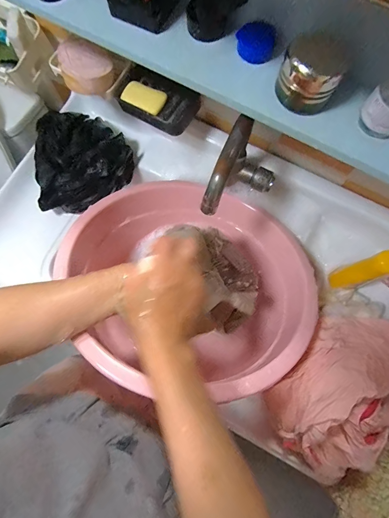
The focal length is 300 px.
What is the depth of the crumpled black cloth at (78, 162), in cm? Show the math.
Edges: (78, 113), (78, 214)
True size ~ 20.4 cm
Size in the image = 214 - 113 = 101 px
Distance from the camera = focal length * true size / size in the image = 300 * 20.4 / 101 = 60.6 cm
